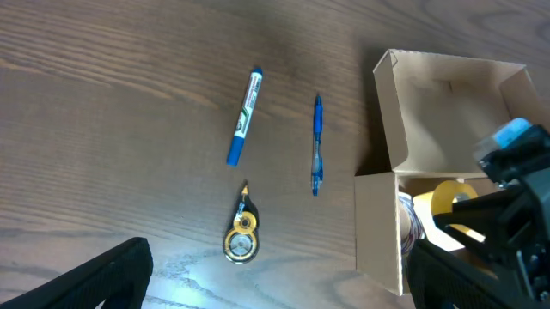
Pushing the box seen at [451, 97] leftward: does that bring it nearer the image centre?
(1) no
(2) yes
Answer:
2
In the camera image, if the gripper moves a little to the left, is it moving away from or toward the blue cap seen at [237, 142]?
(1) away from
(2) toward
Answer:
2
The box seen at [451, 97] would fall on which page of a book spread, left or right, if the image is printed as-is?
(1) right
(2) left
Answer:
1
